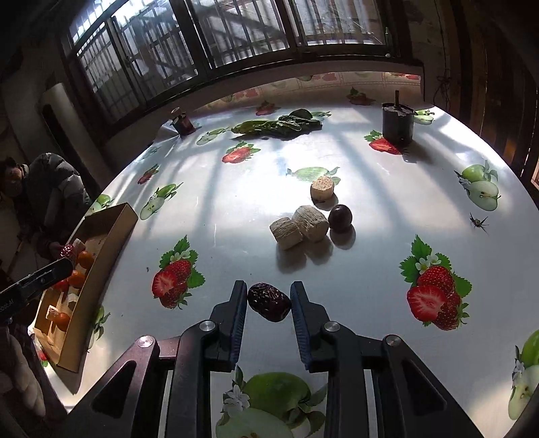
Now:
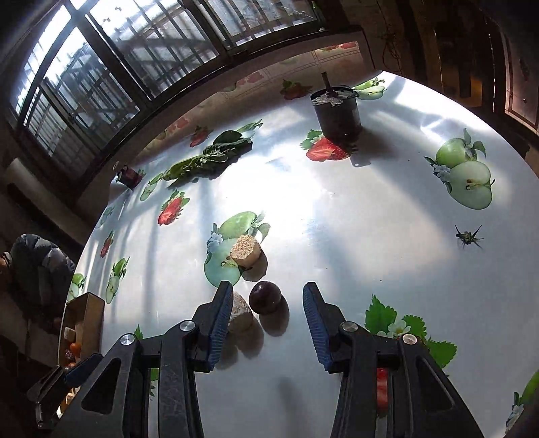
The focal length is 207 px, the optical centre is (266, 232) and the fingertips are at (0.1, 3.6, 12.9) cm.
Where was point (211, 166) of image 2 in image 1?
[284, 131]
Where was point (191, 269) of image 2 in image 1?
[260, 196]
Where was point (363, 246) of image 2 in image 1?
[409, 206]
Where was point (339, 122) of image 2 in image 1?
[398, 129]
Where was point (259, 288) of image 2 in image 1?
[338, 208]
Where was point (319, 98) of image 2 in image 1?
[388, 107]
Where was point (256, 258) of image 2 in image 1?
[330, 195]
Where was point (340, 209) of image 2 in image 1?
[394, 182]
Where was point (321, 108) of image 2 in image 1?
[388, 114]
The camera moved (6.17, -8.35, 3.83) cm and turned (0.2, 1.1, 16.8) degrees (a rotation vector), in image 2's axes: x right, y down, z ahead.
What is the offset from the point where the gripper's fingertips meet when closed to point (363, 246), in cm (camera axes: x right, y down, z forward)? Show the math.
Same point in image 1: (409, 206)
Lens distortion: too large to triangulate
Depth ≈ 15.3 cm
Right of the camera ≈ 7.8 cm
Down from the camera ≈ 1.1 cm
From the fingertips = (right, down, depth) − fingertips = (7.8, 1.1, 15.3) − (0.1, 3.6, 12.9) = (7.7, -2.5, 2.4) cm
Would closing now pinch that exact spot? no
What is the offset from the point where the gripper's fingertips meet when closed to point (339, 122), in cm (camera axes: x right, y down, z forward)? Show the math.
Same point in image 1: (398, 129)
Lens distortion: too large to triangulate
Depth ≈ 21.6 cm
Right of the camera ≈ 8.9 cm
Down from the camera ≈ -13.4 cm
From the fingertips = (right, down, depth) − fingertips = (8.9, -13.4, 21.6) − (0.1, 3.6, 12.9) = (8.8, -17.0, 8.7) cm
Would closing now pinch that exact spot? no
